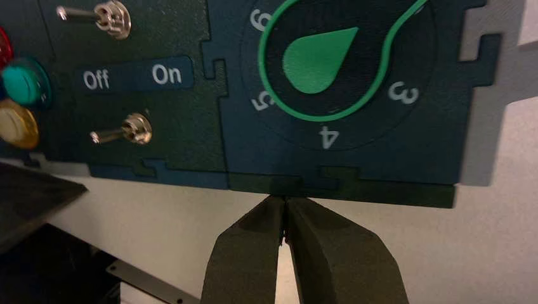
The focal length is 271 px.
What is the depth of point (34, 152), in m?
0.18
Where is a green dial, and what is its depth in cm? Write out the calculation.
Location: (317, 58)
Edge pixels: (292, 42), (341, 65)
Size in pixels = sqrt((341 - 292)**2 + (65 - 42)**2) = 54 px
Actual size ~ 2.1 cm
Depth = focal length * actual size / size in pixels = 271 * 2.1 / 54 = 10.5 cm
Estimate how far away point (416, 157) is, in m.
0.10
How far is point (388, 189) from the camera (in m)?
0.11
